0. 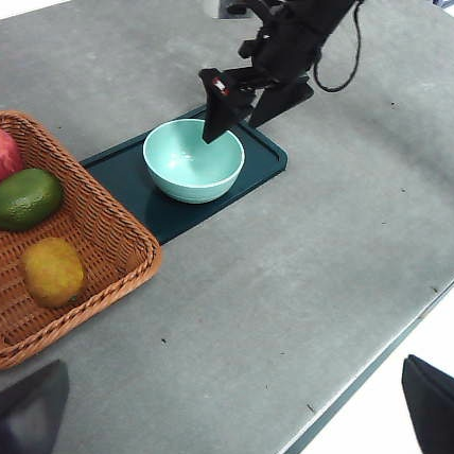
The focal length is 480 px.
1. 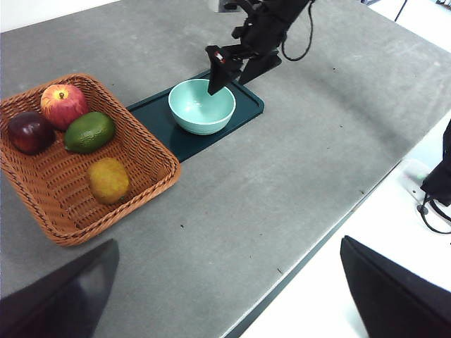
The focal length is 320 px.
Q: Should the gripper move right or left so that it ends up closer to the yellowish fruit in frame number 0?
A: Left.
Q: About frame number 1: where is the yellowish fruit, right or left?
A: Left.
